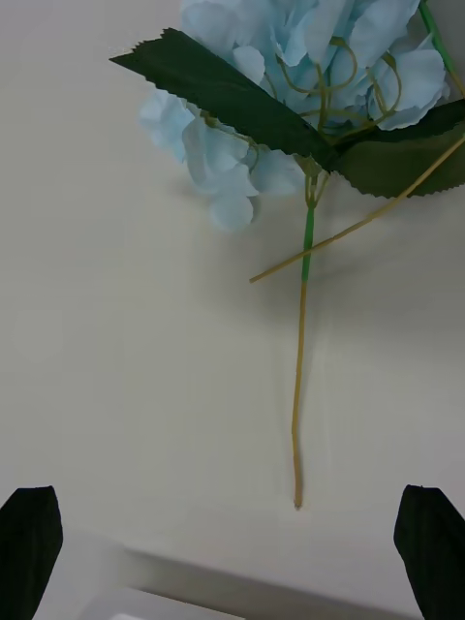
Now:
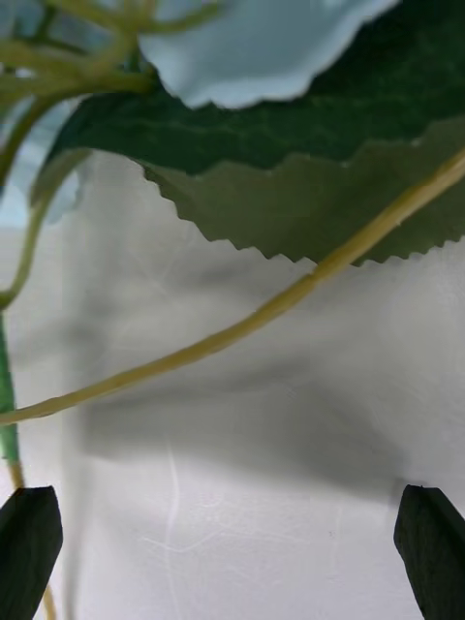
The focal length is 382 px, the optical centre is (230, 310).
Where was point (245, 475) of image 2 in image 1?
[365, 308]
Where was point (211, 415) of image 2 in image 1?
[349, 276]
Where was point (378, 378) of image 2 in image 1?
[424, 251]
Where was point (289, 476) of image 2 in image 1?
[386, 307]
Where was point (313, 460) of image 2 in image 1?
[397, 296]
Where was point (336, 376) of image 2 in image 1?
[406, 252]
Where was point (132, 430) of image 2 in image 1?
[309, 289]
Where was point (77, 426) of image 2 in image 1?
[281, 289]
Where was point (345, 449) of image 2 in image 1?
[412, 289]
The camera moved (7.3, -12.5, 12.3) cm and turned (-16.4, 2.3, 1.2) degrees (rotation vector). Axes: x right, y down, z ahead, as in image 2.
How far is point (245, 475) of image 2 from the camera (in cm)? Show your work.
In image 1: (365, 308)
Lens distortion: small
Corrected for the turn = (365, 308) rotated by (16.4, -2.3, -1.2) degrees = (352, 193)
Disparity in y = 193 - 475 = -282 px
Pixels from centre = 193 - 310 = -117 px
Depth = (focal length × move down - pixels from centre × move ahead) / disparity = (382 × (-12.5) - (-117) × 12.3) / (-282) = (-4775 - (-1439.1)) / (-282) = -3335.9 / (-282) = 11.8 cm
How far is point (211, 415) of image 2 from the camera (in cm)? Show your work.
In image 1: (349, 276)
Lens distortion: small
Corrected for the turn = (349, 276) rotated by (16.4, -2.3, -1.2) degrees = (338, 158)
Disparity in y = 158 - 415 = -257 px
Pixels from centre = 158 - 310 = -152 px
Depth = (focal length × move down - pixels from centre × move ahead) / disparity = (382 × (-12.5) - (-152) × 12.3) / (-257) = (-4775 - (-1869.6)) / (-257) = -2905.4 / (-257) = 11.3 cm
